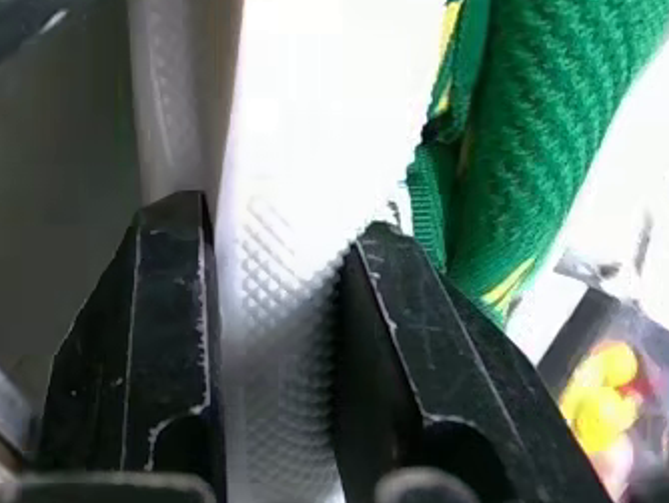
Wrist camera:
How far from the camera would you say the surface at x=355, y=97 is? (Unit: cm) 8.1 centimetres
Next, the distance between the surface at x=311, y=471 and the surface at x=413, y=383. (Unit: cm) 2.5 centimetres
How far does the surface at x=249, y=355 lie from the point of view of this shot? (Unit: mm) 81 millimetres
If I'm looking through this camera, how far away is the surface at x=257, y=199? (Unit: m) 0.078 metres
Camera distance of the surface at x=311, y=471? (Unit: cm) 8.8 centimetres
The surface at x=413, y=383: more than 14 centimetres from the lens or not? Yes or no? no
